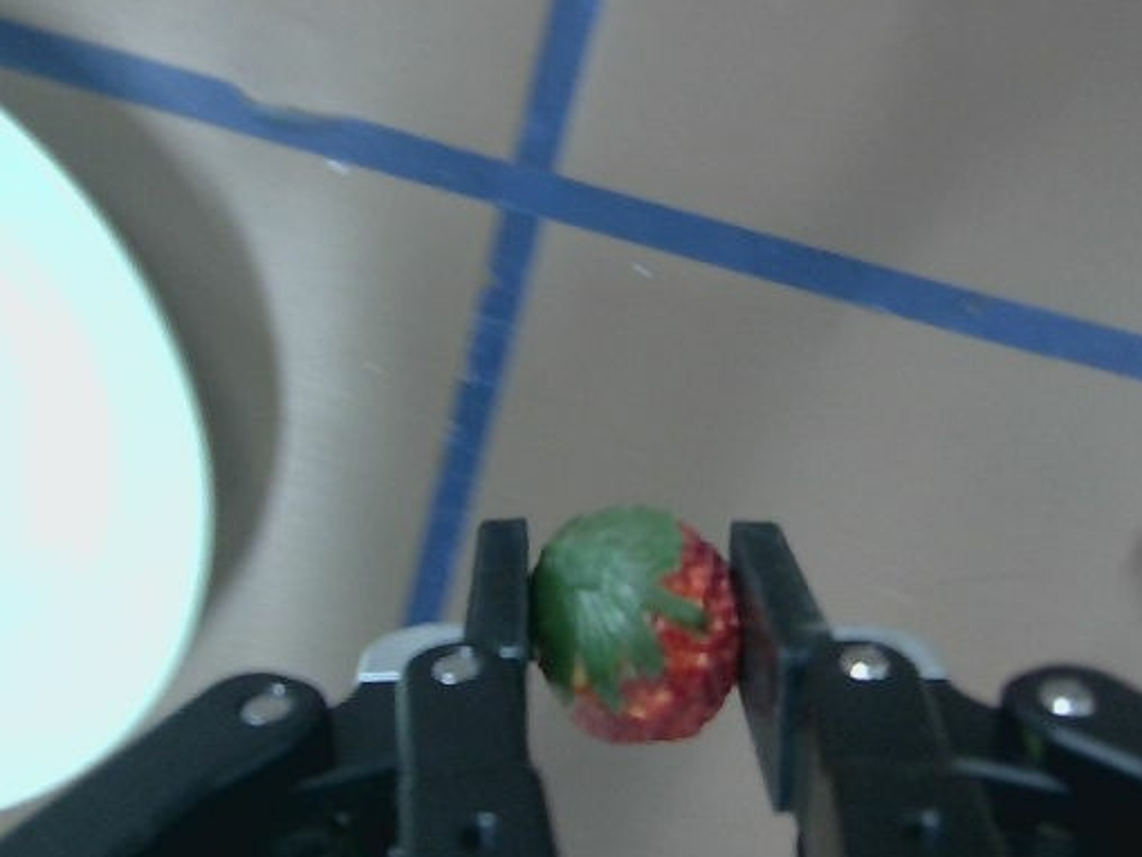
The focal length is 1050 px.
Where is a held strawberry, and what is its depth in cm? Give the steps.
Pixel: (631, 627)
Endpoints: (636, 505), (636, 741)
Size in the image = 741 - 505 = 236 px
Real size ≈ 3.1 cm
Distance from the camera = focal length · real size / size in the image = 1050 · 3.1 / 236 = 13.8 cm
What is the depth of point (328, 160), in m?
0.209
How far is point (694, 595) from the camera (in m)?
0.138
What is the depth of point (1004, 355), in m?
0.220
